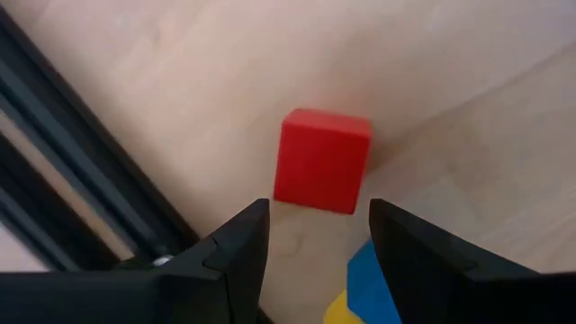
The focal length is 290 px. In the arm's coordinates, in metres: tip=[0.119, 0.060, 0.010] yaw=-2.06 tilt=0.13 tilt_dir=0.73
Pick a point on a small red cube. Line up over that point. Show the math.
Small red cube: pixel (323, 160)
Spot straight below the gripper: (319, 191)
Offset right in the image ≈ 0.002 m
Offset up in the image ≈ 0.022 m
Image right, in the arm's axes = (cos(yaw), sin(yaw)) = (cos(-2.06), sin(-2.06)) = (-0.470, -0.883)
Image up, in the arm's axes = (-sin(yaw), cos(yaw)) = (0.883, -0.470)
Move = offset right × image right + offset up × image up = 0.002 × (-0.470, -0.883) + 0.022 × (0.883, -0.470) = (0.018, -0.012) m
New position = tip + move = (0.119, 0.060) + (0.018, -0.012) = (0.137, 0.048) m
Distance to move = √(0.018² + (-0.012)²) = 0.022 m
Already lined up (within 0.02 m)? 0.022 ≥ 0.02, so no
